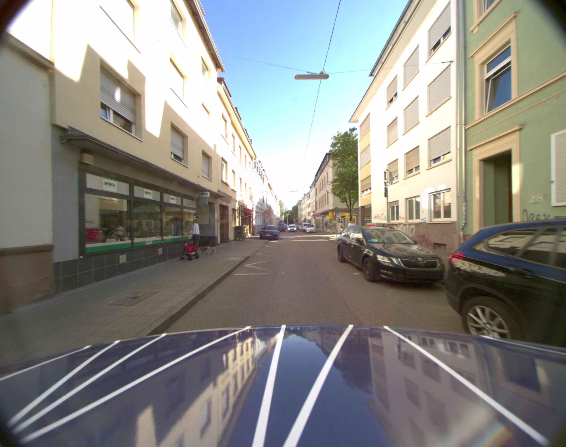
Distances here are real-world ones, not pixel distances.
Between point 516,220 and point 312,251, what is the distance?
789cm

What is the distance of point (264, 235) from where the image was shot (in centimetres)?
1950

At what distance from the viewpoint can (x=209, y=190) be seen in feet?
38.5

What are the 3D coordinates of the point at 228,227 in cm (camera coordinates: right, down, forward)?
(-441, 11, 1588)

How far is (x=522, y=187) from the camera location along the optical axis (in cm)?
582

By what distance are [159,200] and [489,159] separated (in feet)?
38.8

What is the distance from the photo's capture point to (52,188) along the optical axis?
4057mm

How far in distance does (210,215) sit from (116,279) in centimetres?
773

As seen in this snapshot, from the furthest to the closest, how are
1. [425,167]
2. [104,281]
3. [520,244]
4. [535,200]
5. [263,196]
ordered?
[263,196]
[425,167]
[535,200]
[104,281]
[520,244]

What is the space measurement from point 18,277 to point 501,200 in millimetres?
13344

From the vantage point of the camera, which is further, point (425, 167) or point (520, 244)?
point (425, 167)

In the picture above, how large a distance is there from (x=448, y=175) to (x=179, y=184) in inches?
442

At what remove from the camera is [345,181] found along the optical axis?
817 inches

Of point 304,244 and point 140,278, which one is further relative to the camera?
point 304,244

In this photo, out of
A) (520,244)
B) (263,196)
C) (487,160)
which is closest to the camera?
(520,244)

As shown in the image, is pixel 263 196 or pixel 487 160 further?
pixel 263 196

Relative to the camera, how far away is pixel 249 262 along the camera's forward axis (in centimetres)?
915

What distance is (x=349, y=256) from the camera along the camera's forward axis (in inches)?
263

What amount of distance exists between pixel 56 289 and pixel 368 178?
1866 cm

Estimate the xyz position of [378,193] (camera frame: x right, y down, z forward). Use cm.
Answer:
(721, -249, 1522)

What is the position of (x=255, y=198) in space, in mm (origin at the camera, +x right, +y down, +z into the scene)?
(-4096, -3801, 28081)

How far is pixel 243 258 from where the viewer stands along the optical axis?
9552mm

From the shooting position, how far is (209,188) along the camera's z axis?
11.7m
